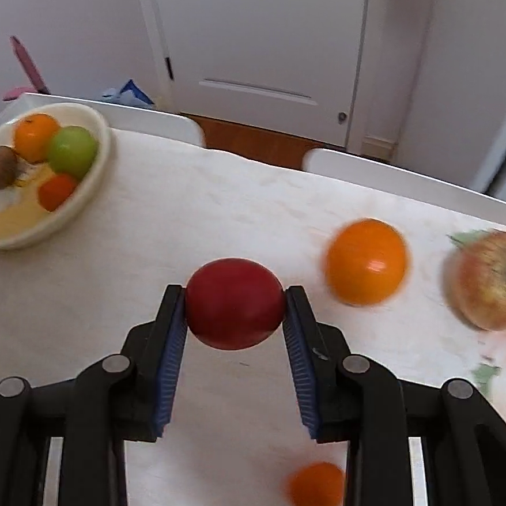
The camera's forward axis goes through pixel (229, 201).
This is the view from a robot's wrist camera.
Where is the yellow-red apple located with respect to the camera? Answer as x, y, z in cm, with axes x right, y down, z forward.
[17.2, 4.7, 17.7]

